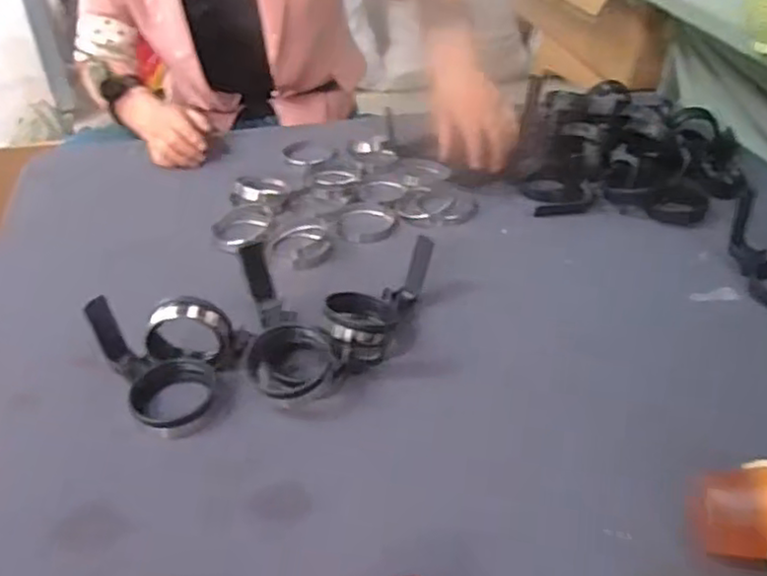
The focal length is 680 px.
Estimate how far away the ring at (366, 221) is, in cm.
80.3
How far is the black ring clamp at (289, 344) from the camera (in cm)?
56.9
